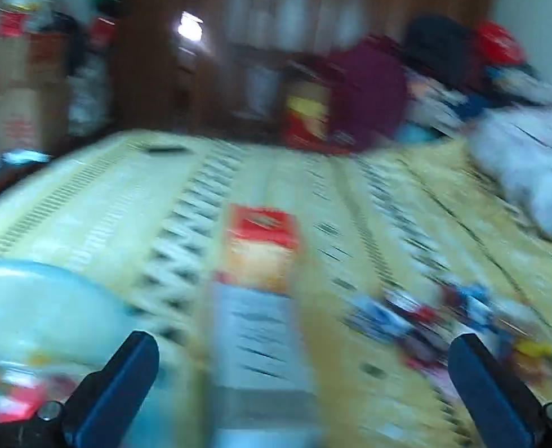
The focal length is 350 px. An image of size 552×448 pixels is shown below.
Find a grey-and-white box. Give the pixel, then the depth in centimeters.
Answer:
[265, 392], 22.2 centimeters

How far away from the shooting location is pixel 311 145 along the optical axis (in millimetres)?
1765

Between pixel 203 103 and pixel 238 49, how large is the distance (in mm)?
403

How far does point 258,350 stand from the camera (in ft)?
0.855

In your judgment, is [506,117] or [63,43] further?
[63,43]

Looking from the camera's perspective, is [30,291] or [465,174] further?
[465,174]

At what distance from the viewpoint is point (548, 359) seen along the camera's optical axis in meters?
0.395

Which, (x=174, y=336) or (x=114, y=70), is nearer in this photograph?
(x=174, y=336)

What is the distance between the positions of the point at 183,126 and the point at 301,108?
3.233ft

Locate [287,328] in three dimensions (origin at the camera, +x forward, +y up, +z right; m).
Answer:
(0.296, -0.092, 0.010)

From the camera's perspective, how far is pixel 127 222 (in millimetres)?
667

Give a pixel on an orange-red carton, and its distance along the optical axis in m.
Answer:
(265,246), 0.390 m

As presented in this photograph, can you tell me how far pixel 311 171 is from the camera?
44.90 inches

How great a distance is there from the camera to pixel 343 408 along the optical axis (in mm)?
362

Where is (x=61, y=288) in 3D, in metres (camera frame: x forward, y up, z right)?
(0.299, -0.062, -0.220)

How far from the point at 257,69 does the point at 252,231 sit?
180.6cm

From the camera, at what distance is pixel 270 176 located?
1044 millimetres

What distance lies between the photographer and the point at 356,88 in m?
1.591

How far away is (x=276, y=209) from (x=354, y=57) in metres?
1.195
